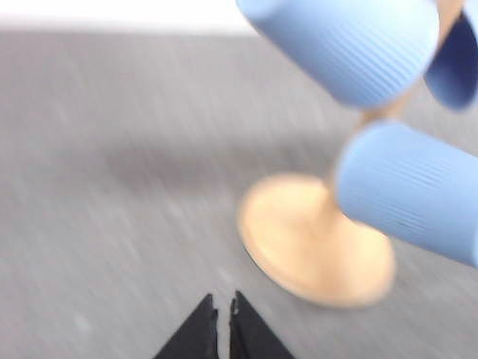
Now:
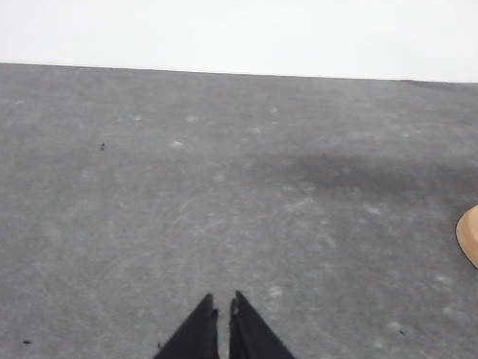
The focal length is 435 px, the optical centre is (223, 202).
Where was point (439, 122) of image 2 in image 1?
[240, 89]
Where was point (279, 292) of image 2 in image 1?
[86, 323]
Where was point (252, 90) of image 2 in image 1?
[56, 54]
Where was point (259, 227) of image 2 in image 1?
[66, 249]
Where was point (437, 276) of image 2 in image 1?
[223, 274]
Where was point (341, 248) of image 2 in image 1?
[144, 259]
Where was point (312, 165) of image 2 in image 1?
[120, 160]
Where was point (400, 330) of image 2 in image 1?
hidden
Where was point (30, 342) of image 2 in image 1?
out of view
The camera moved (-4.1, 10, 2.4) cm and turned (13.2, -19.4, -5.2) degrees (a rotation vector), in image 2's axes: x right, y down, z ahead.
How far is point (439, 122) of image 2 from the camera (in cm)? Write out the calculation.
In image 1: (240, 89)
Lens distortion: small
With the camera's turn undone = (240, 89) rotated by (-13.2, 19.4, 5.2) degrees = (399, 197)
Parallax in y = 197 − 122 = 75 px
Pixels from centre = 197 − 202 = -5 px
Depth = (focal length × move down − pixels from centre × move ahead) / parallax = (435 × 10 − (-5) × 2.4) / 75 = (4350 − (-12)) / 75 = 4362 / 75 = 58.2 cm
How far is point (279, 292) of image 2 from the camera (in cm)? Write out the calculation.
In image 1: (86, 323)
Lens distortion: small
With the camera's turn undone = (86, 323) rotated by (-13.2, 19.4, 5.2) degrees = (217, 424)
Parallax in y = 424 − 292 = 132 px
Pixels from centre = 424 − 202 = 222 px
Depth = (focal length × move down − pixels from centre × move ahead) / parallax = (435 × 10 − 222 × 2.4) / 132 = (4350 − 532.8) / 132 = 3817.2 / 132 = 28.9 cm
